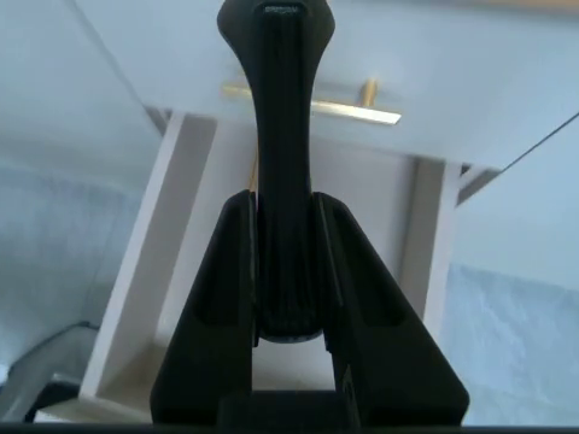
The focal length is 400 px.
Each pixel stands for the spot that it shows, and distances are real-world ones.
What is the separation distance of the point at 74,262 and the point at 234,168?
0.646 m

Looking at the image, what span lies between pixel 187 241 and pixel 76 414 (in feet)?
0.878

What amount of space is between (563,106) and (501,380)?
79.1 centimetres

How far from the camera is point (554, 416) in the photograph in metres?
0.879

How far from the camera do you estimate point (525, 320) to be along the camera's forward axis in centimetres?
92.4

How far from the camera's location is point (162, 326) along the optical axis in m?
0.557

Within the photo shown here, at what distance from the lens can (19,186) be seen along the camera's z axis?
1.067 m

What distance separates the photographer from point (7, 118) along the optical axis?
0.535m

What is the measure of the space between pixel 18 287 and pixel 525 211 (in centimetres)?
112.2

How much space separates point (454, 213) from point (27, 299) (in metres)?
1.024

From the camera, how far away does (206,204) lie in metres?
0.601

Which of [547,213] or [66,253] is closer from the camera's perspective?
[547,213]

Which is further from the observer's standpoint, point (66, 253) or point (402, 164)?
point (66, 253)

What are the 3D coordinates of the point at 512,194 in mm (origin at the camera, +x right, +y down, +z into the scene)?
(240, -24, 446)

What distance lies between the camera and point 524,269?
0.755 metres

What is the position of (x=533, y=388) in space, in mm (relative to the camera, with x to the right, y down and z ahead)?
(524, 372, 888)

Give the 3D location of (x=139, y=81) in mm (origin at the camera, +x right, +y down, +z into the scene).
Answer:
(-141, -127, 356)

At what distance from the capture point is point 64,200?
1052 mm

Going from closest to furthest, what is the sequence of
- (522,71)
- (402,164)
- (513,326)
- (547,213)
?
(522,71) → (547,213) → (402,164) → (513,326)

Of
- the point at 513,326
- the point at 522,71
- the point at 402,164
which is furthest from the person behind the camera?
the point at 513,326

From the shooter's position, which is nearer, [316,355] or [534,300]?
[316,355]

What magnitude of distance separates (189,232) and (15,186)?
0.811m

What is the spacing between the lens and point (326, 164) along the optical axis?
621 mm
